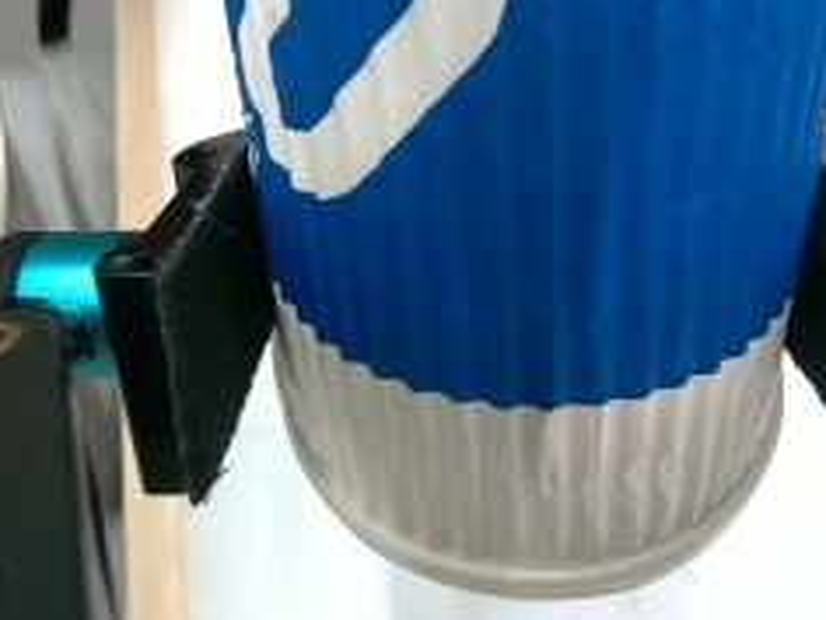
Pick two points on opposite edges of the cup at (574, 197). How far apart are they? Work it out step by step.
Real size ~ 5.7 cm
Edge pixels: (260, 197), (810, 197)
Apparent size = 810 - 260 = 550 px
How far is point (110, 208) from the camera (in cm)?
32.6
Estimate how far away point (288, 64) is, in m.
0.07
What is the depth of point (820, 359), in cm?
9.4
